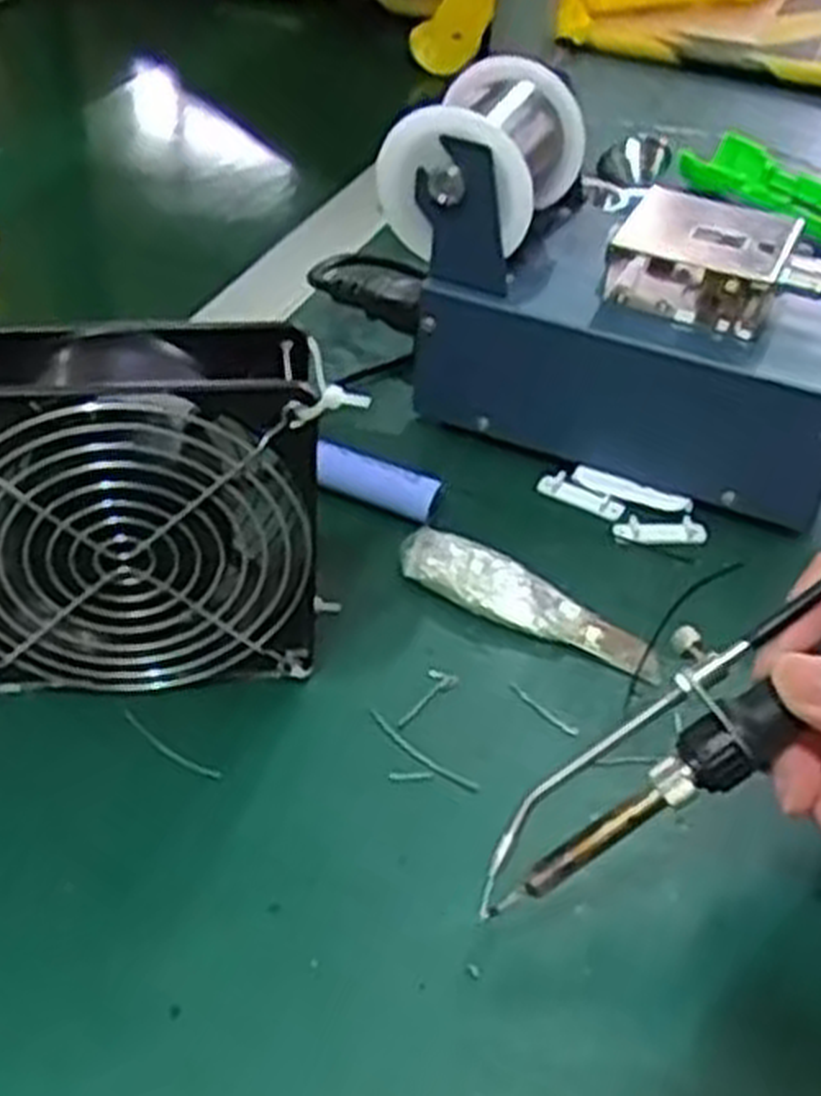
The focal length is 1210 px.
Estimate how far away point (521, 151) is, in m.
0.478
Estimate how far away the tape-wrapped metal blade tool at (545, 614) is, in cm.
45.6
